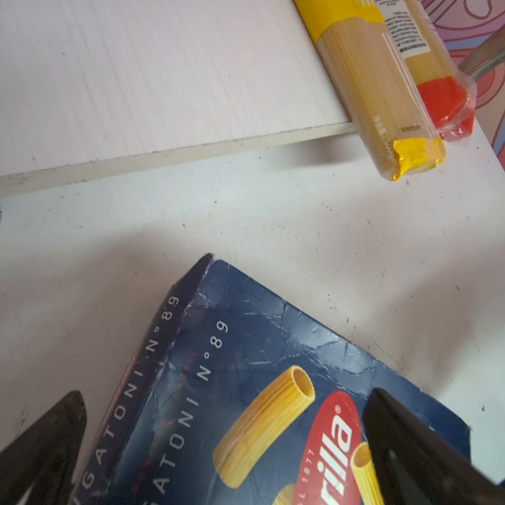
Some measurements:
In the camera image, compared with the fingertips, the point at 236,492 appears lower.
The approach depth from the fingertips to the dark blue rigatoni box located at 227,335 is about 4.2 centimetres.
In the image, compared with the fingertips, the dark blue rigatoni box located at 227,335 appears higher.
